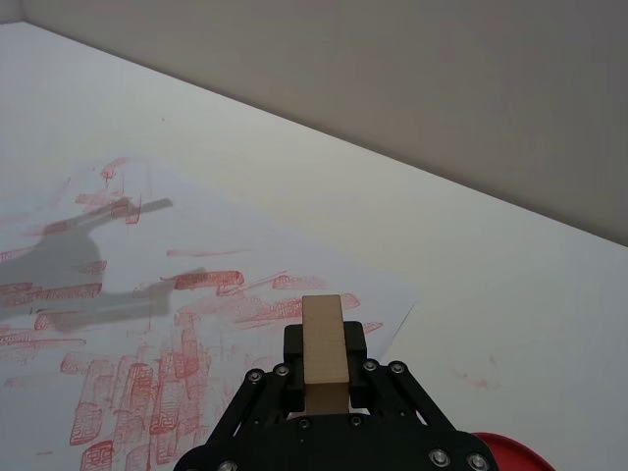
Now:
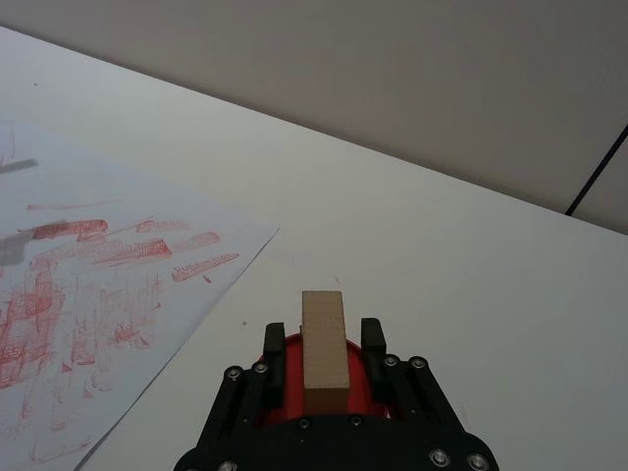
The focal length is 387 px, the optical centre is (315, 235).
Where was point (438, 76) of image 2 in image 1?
[596, 130]
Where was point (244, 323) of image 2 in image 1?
hidden
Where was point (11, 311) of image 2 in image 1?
[162, 372]
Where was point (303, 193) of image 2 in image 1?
[439, 253]
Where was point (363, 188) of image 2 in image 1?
[503, 251]
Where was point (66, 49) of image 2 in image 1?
[188, 85]
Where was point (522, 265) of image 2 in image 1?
out of view
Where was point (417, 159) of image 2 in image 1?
[555, 217]
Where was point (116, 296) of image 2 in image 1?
[261, 364]
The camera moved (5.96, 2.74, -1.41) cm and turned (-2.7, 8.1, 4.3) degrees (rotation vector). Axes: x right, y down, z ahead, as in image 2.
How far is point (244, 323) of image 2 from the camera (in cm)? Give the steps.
In image 1: hidden, so can't triangulate
Estimated depth: about 21.5 cm
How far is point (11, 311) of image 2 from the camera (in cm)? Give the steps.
In image 1: (162, 372)
Lens distortion: small
With the camera's turn undone = (162, 372) rotated by (2.7, -8.1, -4.3) degrees = (109, 374)
Shift in x = 109 - 11 = 98 px
Pixels from centre = 109 - 315 = -206 px
Depth = (focal length * move right - pixels from centre * move ahead) / shift = (387 * 5.96 - (-206) * (-1.41)) / 98 = (2306.52 - 290.46) / 98 = 2016.06 / 98 = 20.6 cm
